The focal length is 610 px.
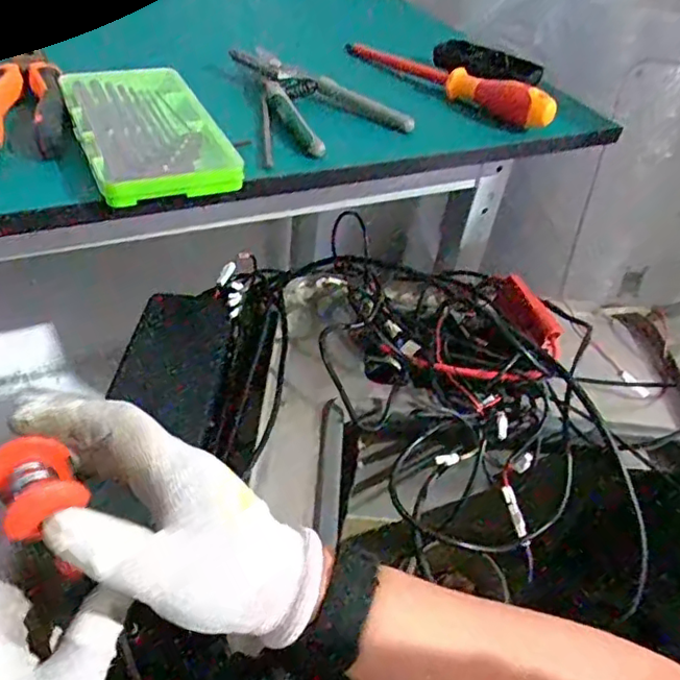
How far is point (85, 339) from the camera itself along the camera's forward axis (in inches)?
48.33

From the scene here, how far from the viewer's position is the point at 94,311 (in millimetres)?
1213

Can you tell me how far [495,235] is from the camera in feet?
3.143

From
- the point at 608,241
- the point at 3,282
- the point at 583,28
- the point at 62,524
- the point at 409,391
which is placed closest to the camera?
the point at 62,524

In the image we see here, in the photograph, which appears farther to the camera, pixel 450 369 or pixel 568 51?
pixel 568 51

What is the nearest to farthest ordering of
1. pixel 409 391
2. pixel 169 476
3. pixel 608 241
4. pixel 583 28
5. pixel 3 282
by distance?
pixel 169 476
pixel 409 391
pixel 583 28
pixel 608 241
pixel 3 282

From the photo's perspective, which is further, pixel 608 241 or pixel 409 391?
pixel 608 241

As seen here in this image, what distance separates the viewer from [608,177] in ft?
2.721

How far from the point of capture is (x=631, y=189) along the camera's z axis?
32.64 inches

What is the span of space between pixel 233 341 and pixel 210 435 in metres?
0.097

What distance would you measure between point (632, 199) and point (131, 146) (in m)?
0.684

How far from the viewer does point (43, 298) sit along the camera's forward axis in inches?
46.32

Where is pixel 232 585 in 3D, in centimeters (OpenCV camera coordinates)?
(-4.6, 10.5, 26.0)

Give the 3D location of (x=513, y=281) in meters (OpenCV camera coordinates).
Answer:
(0.159, -0.054, 0.559)

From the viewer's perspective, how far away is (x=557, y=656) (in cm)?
28.5

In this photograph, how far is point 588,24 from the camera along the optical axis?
759 millimetres

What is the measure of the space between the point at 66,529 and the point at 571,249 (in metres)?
0.829

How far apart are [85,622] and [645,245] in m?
0.855

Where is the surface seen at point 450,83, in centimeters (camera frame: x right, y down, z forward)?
(10.7, -24.9, 59.5)

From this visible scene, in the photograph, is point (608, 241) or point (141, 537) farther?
point (608, 241)

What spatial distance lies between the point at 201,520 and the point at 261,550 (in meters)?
0.031

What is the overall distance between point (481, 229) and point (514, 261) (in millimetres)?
301

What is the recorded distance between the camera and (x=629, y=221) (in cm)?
85.9
